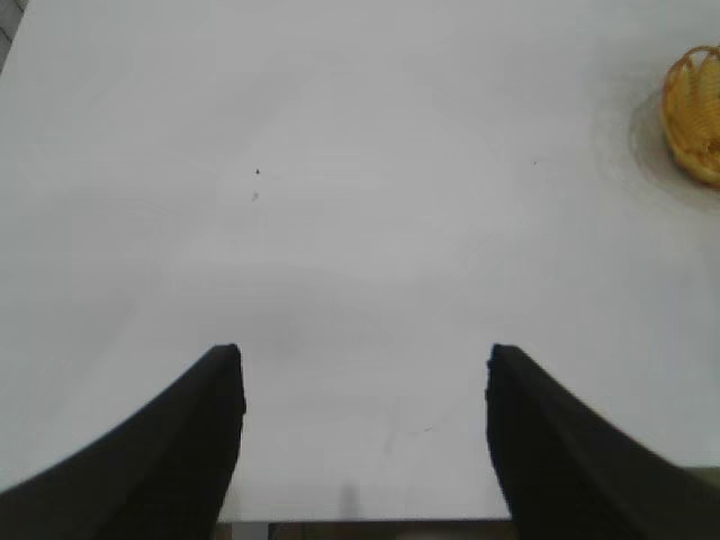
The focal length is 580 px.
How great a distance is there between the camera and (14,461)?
300mm

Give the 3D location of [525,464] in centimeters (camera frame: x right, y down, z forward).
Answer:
(2.7, 3.6, 10.0)

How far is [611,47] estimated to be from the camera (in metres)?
0.454

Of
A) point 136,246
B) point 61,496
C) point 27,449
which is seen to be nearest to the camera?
point 61,496

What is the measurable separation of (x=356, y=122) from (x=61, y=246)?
0.207 meters

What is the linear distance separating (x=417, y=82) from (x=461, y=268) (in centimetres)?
15.4

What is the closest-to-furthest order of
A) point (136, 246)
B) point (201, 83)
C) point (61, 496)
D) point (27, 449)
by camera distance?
point (61, 496) → point (27, 449) → point (136, 246) → point (201, 83)

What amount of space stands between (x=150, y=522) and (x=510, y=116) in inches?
15.44

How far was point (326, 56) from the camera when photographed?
0.439 m

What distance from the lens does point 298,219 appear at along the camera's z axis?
1.225ft

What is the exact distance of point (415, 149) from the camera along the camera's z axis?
403 millimetres

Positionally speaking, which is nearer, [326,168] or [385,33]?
[326,168]

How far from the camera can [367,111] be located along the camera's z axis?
416 millimetres

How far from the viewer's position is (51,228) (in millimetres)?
364

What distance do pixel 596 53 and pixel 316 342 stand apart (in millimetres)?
313

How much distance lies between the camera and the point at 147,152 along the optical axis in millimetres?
393

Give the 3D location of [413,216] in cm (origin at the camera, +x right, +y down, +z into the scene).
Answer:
(3.0, -2.5, 37.7)

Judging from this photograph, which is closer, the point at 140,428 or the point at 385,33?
the point at 140,428

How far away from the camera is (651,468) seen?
0.254 feet

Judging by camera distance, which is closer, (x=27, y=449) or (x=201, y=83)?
(x=27, y=449)

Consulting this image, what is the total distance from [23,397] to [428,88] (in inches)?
12.79

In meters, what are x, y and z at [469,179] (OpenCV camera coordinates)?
(0.069, -0.051, 0.393)

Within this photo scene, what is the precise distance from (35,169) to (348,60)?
229 millimetres
